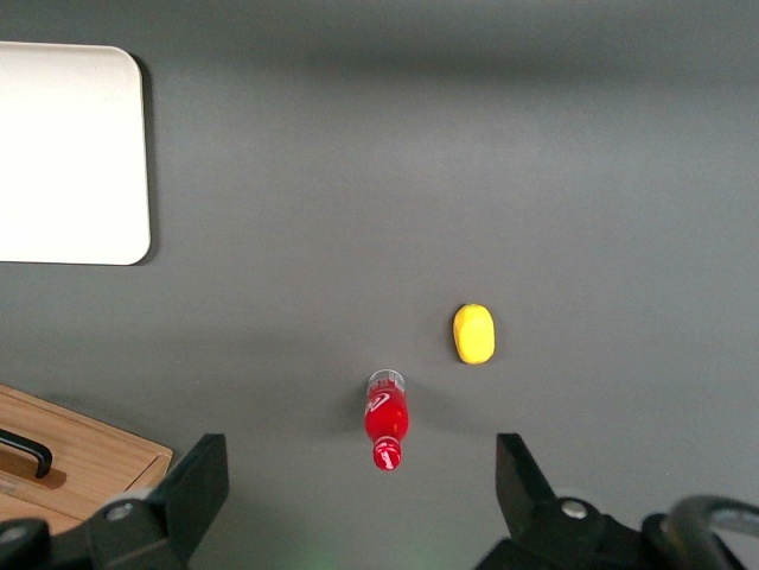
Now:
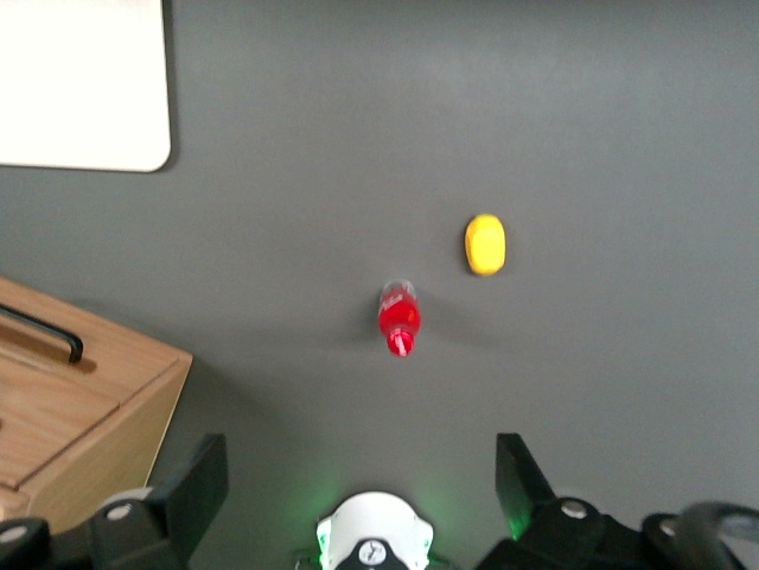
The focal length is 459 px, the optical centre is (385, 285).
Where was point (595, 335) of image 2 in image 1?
[592, 420]
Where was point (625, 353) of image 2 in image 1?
[623, 437]
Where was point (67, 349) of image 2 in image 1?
[34, 461]
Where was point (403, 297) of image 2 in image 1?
[390, 396]
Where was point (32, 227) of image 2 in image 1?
[5, 321]
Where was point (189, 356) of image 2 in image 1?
[168, 452]
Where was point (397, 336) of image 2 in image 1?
[383, 449]
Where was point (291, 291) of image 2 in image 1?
[275, 382]
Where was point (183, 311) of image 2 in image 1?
[162, 404]
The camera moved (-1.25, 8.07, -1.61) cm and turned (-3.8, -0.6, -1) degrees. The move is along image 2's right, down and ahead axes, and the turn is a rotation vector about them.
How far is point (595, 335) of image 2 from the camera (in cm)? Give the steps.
In image 1: (592, 420)
Lens distortion: small
With the camera's turn undone = (592, 420) rotated by (3.8, 0.6, 1) degrees = (592, 392)
Shift in y = 392 - 335 = 57 px
Pixels from centre = 392 - 285 = 107 px
Depth = (focal length · move down - pixels from centre · move ahead) / shift = (459 · 8.07 - 107 · (-1.61)) / 57 = (3704.13 - (-172.27)) / 57 = 3876.4 / 57 = 68.0 cm
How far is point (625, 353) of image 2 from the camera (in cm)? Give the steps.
In image 1: (623, 437)
Lens distortion: small
With the camera's turn undone = (623, 437) rotated by (3.8, 0.6, 1) degrees = (622, 409)
Shift in y = 409 - 353 = 56 px
Pixels from centre = 409 - 285 = 124 px
Depth = (focal length · move down - pixels from centre · move ahead) / shift = (459 · 8.07 - 124 · (-1.61)) / 56 = (3704.13 - (-199.64)) / 56 = 3903.77 / 56 = 69.7 cm
